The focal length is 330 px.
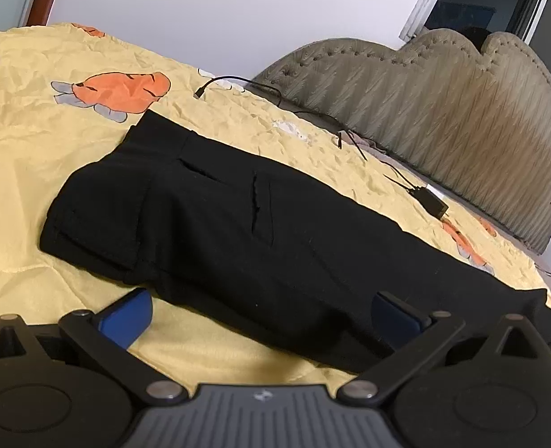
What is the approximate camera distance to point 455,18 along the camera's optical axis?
9.217 ft

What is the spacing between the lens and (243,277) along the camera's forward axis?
15.8 cm

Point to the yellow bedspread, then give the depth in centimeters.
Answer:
[4,198], 13.4 centimeters

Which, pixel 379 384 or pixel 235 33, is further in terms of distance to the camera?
pixel 235 33

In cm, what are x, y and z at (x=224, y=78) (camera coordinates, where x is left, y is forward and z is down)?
(16.1, 99.4, -46.9)

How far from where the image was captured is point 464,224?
696mm

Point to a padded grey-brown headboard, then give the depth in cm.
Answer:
(451, 117), 113.1 cm

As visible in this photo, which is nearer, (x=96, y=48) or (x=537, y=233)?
(x=96, y=48)

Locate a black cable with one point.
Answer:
(318, 114)

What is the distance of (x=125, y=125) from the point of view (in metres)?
0.272

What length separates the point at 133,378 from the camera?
0.064m

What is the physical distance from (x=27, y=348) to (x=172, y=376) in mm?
67

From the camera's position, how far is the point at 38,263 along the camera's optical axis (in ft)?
0.402

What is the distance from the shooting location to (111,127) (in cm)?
25.6

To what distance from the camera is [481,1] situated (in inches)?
95.39

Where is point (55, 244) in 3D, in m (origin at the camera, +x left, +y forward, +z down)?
(0.101, 0.130, 0.010)

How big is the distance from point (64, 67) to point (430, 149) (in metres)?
1.254

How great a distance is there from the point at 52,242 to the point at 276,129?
16.90 inches

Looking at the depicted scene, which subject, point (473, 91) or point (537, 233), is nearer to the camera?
point (473, 91)

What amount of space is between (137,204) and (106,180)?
21mm
